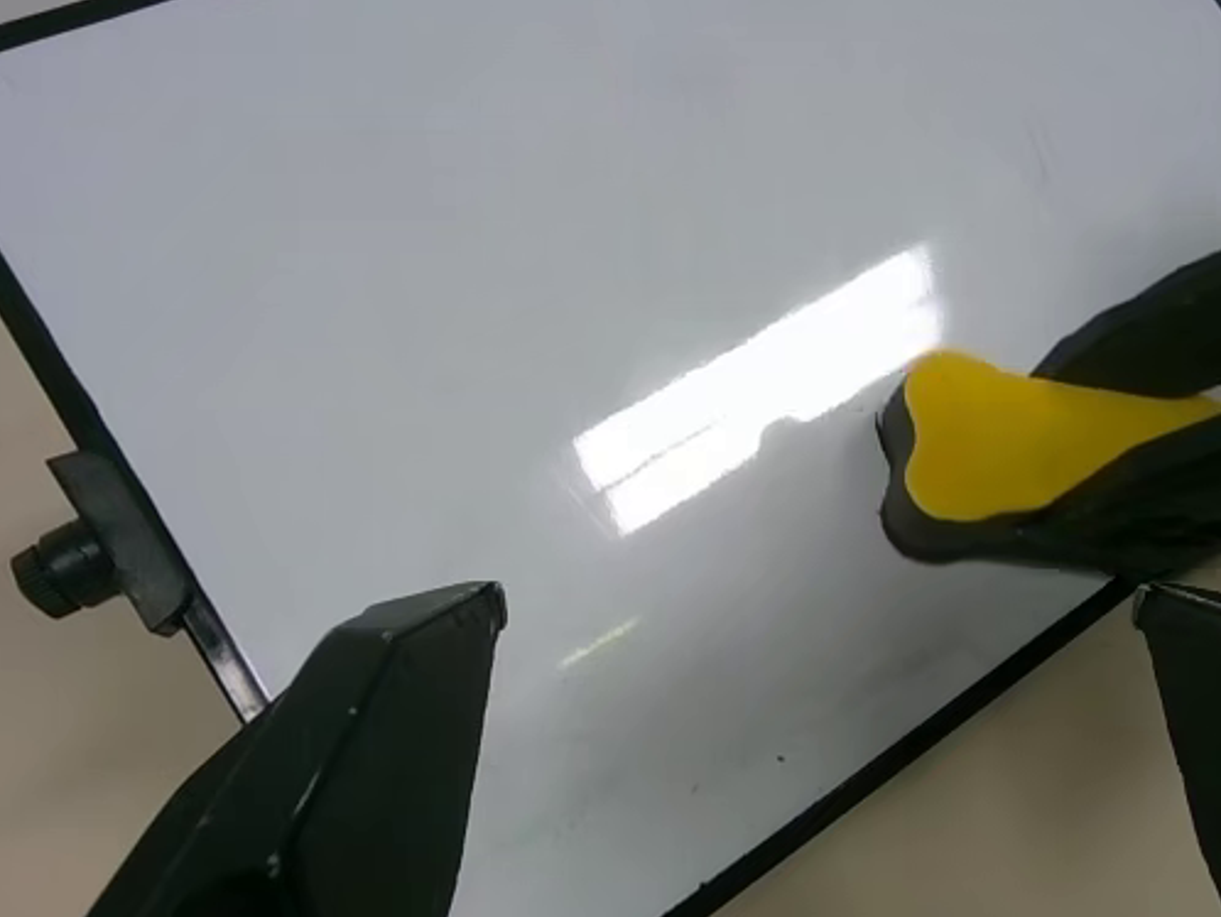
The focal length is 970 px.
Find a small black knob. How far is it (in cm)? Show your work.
Position in the image: (67, 572)
Opposite edges: (45, 534), (81, 606)
Apparent size = sqrt((81 - 45)^2 + (606 - 534)^2) = 80 px
Actual size: about 1.1 cm
Distance from the camera = focal length * actual size / apparent size = 970 * 1.1 / 80 = 13.3 cm
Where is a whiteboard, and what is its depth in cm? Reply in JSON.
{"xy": [525, 266], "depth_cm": 18.5}
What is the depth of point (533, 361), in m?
0.18
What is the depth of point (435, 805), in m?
0.08
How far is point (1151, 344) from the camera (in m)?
0.18
